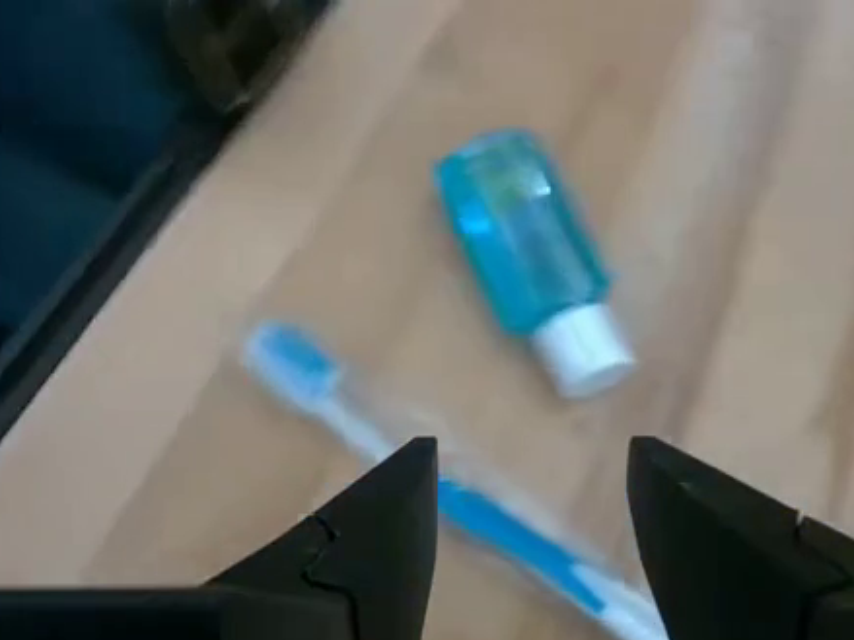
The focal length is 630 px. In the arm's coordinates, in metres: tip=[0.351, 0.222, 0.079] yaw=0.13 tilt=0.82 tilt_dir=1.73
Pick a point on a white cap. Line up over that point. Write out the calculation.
White cap: at (578, 341)
Spot straight below the gripper: (518, 531)
Gap right in the image ≈ 0.018 m
Gap up in the image ≈ 0.050 m
Image right, in the arm's axes = (cos(yaw), sin(yaw)) = (cos(0.13), sin(0.13)) = (0.992, 0.130)
Image up, in the arm's axes = (-sin(yaw), cos(yaw)) = (-0.130, 0.992)
Move = gap right × image right + gap up × image up = 0.018 × (0.992, 0.130) + 0.050 × (-0.130, 0.992) = (0.011, 0.052) m
Goal = tip + move = (0.351, 0.222) + (0.011, 0.052) = (0.362, 0.274) m
Distance to move = √(0.011² + 0.052²) = 0.053 m
Already lined up (within 0.02 m)? 0.053 ≥ 0.02, so no
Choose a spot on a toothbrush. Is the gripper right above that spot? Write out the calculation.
Toothbrush: at (294, 368)
Spot straight below the gripper: (518, 531)
Gap right in the image ≈ -0.064 m
Gap up in the image ≈ 0.044 m
Image right, in the arm's axes = (cos(yaw), sin(yaw)) = (cos(0.13), sin(0.13)) = (0.992, 0.130)
Image up, in the arm's axes = (-sin(yaw), cos(yaw)) = (-0.130, 0.992)
Move = gap right × image right + gap up × image up = -0.064 × (0.992, 0.130) + 0.044 × (-0.130, 0.992) = (-0.069, 0.035) m
Goal = tip + move = (0.351, 0.222) + (-0.069, 0.035) = (0.282, 0.257) m
Distance to move = √((-0.069)² + 0.035²) = 0.077 m
Lined up (within 0.02 m)? 0.077 ≥ 0.02, so no
